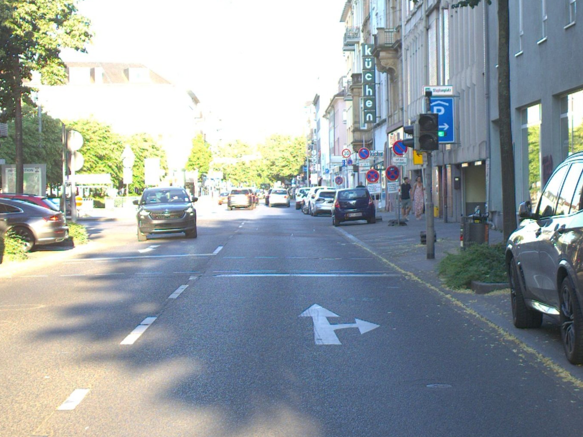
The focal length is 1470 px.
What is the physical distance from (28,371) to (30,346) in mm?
2117

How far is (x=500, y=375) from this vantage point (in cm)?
1190

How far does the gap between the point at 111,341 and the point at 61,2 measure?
1170 inches

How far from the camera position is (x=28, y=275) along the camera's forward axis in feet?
88.0

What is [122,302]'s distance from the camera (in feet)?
63.6

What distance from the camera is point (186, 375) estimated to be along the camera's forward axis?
38.6 feet

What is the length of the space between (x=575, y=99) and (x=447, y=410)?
24447mm

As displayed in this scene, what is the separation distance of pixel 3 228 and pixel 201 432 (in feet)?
81.1

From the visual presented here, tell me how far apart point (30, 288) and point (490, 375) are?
1228cm

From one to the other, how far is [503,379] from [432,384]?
633 mm

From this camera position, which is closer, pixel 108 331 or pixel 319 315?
pixel 108 331

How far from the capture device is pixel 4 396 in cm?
1081

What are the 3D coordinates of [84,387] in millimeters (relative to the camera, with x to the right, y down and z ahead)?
(-1550, 1259, 11032)

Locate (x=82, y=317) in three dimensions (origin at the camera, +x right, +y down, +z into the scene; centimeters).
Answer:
(-245, 116, 1728)

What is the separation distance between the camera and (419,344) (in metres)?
14.0

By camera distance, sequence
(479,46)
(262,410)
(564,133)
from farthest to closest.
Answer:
(479,46)
(564,133)
(262,410)

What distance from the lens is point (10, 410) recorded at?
10.0m

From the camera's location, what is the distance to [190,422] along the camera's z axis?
943cm

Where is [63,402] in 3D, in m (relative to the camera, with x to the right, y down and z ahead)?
(-1.60, 1.28, 10.31)

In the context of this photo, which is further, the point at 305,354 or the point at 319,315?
the point at 319,315

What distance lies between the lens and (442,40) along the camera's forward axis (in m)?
62.3

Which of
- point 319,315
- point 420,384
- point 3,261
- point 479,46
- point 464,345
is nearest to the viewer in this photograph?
point 420,384

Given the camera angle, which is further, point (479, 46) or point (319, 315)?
point (479, 46)
